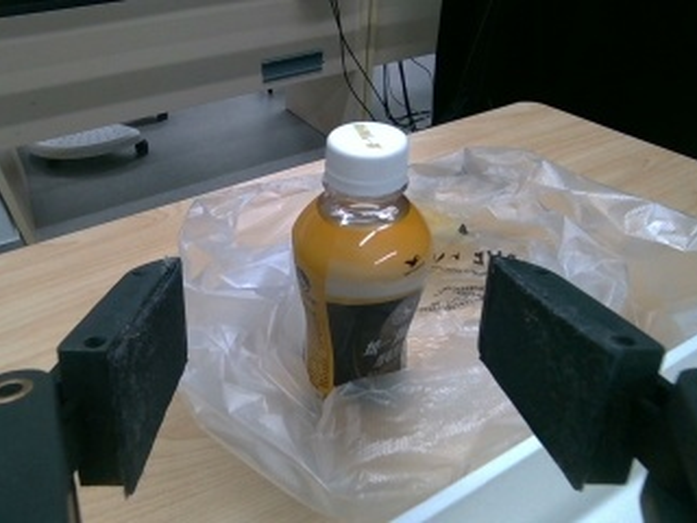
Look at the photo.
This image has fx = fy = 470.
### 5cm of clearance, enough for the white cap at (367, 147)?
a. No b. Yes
b.

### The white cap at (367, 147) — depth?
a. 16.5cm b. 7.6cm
a.

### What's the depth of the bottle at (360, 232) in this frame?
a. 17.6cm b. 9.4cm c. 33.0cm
a.

